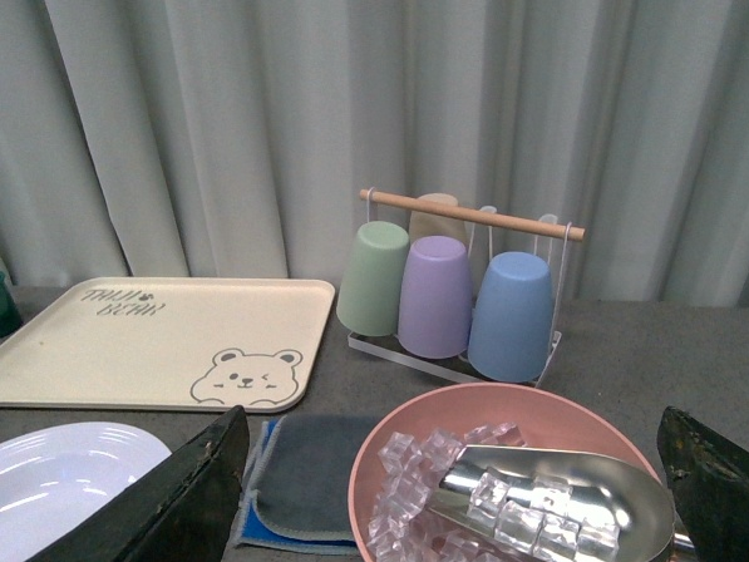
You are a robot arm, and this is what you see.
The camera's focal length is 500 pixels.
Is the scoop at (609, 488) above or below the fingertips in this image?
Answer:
Below
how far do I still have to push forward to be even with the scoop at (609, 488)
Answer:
Approx. 13.6 cm
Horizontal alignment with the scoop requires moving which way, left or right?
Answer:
Right
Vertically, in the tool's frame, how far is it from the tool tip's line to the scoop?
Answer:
18.3 cm down
